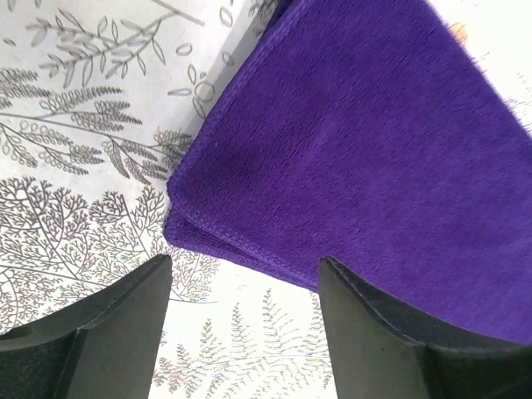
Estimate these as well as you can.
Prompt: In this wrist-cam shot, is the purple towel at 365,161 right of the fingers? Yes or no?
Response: yes

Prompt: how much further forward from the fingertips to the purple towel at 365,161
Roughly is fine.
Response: about 6 cm

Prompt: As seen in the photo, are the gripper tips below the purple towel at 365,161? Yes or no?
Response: yes

